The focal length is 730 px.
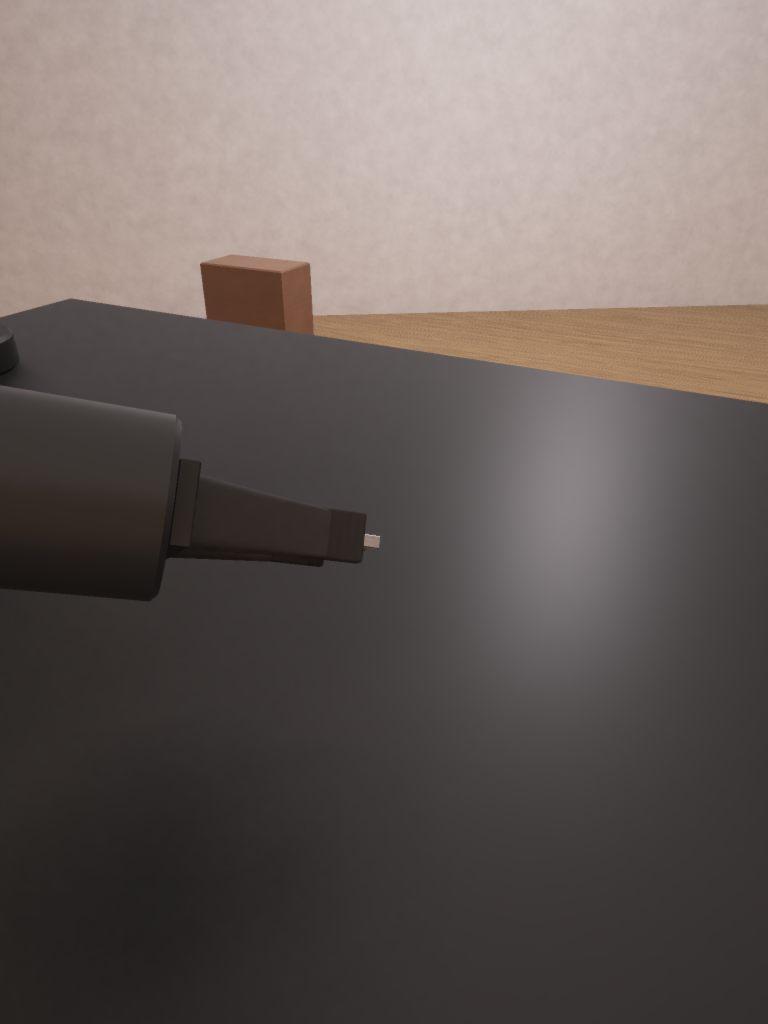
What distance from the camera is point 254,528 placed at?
22.5 cm

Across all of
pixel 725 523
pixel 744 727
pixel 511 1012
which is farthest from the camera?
pixel 725 523

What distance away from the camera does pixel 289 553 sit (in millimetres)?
235

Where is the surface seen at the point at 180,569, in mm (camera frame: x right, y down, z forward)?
(-119, 34, 425)

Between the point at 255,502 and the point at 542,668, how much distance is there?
18.7cm

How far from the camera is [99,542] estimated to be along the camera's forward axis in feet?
0.612

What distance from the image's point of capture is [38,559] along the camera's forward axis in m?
0.185

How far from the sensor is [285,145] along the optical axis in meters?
3.092

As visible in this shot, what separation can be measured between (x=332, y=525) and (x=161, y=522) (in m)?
0.070

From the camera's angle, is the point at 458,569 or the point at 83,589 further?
the point at 458,569

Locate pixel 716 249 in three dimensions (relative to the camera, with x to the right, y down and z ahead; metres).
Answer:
(1.575, -1.244, 3.453)

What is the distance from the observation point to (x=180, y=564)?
0.429 meters

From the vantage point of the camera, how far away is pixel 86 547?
0.611 feet

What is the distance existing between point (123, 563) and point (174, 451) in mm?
32

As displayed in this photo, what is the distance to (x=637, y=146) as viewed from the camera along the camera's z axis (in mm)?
3204

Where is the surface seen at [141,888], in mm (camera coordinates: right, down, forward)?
(-84, 131, 253)

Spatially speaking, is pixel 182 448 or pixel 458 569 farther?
pixel 182 448

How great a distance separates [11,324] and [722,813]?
0.911 meters

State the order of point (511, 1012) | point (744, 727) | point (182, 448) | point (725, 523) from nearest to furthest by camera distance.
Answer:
point (511, 1012) < point (744, 727) < point (725, 523) < point (182, 448)

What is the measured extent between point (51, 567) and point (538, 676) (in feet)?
0.763

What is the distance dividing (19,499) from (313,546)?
0.092 m

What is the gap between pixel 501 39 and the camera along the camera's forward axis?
2965 mm
